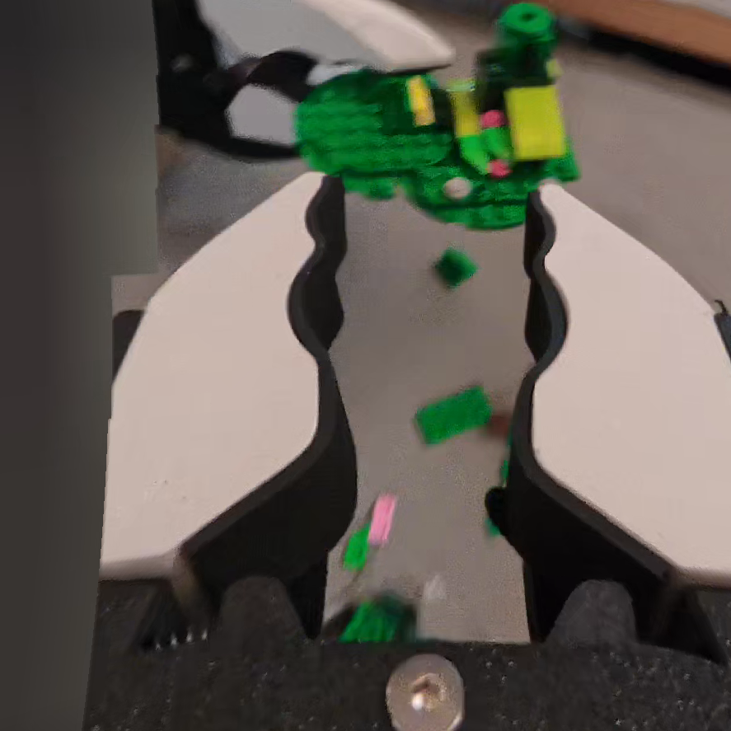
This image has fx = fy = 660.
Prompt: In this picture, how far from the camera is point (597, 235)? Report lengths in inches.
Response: About 4.1 in.

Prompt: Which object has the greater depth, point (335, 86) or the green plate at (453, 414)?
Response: The green plate at (453, 414).

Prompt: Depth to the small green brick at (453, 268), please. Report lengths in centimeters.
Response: About 33.6 cm.

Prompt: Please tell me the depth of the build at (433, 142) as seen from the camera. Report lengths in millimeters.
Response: About 209 mm.

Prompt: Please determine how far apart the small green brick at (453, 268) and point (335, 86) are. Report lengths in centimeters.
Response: About 13.1 cm.

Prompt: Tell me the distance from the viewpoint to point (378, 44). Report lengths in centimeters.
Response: About 21.2 cm.

